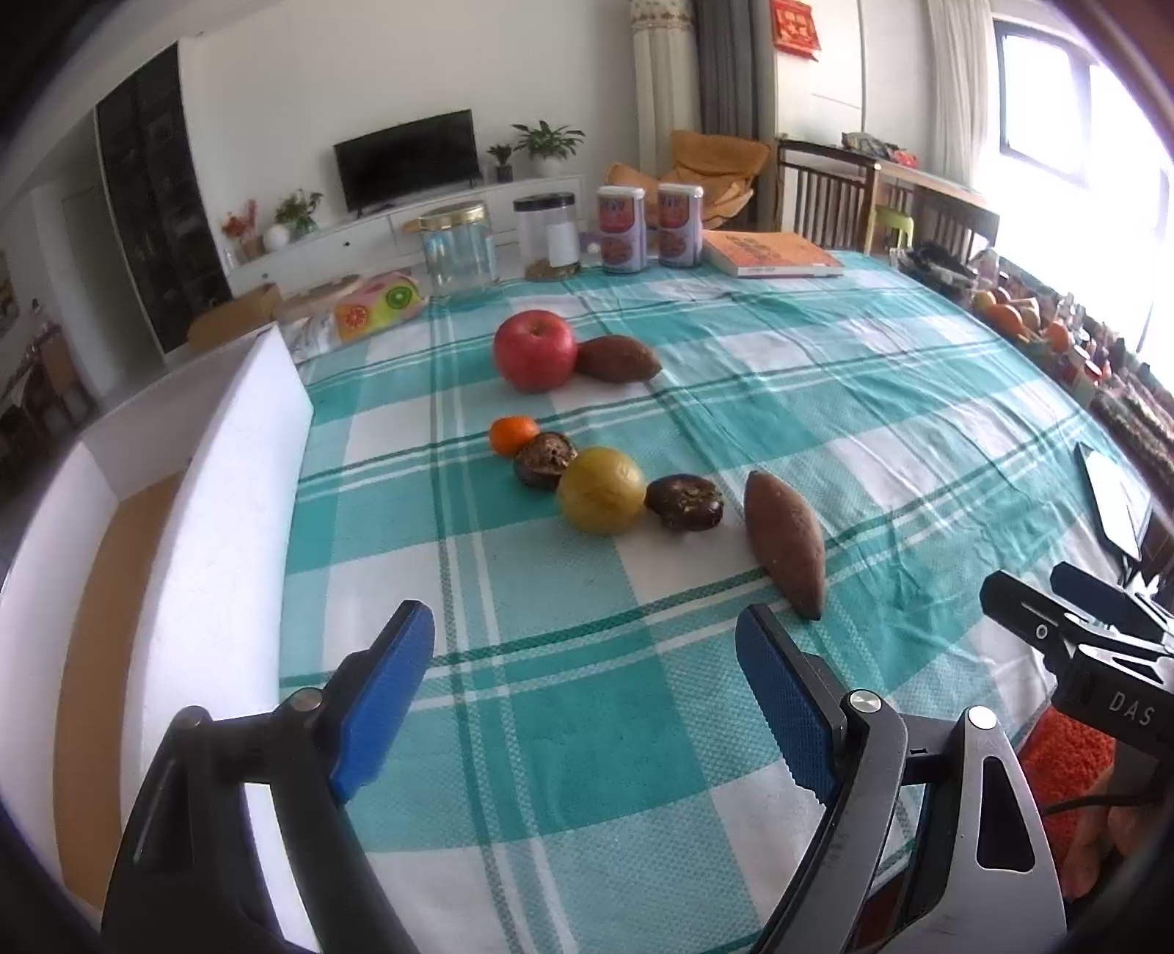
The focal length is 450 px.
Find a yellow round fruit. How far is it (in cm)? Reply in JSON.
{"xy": [601, 488], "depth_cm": 23.3}
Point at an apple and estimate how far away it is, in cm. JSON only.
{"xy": [536, 349], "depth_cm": 33.1}
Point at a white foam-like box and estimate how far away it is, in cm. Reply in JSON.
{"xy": [226, 419], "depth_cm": 21.2}
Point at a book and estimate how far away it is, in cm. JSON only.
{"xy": [739, 253], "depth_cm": 55.4}
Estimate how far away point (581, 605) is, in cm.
22.9
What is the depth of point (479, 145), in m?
2.122
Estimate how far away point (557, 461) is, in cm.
27.2
